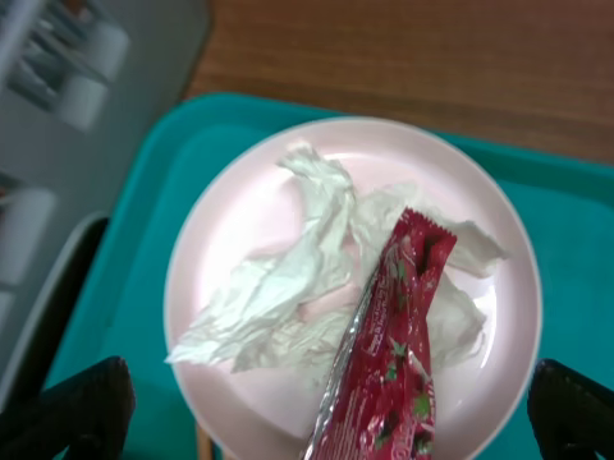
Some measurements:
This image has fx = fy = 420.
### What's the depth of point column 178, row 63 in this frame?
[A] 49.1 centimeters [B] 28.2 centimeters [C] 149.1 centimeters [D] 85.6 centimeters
B

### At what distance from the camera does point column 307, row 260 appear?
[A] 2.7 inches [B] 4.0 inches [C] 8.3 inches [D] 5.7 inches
C

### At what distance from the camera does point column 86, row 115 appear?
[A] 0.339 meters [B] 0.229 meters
B

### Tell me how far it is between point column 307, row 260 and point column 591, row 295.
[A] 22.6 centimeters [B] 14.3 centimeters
B

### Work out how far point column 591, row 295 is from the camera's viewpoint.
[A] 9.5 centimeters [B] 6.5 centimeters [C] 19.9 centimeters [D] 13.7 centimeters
C

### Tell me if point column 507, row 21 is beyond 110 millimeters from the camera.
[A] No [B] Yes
B

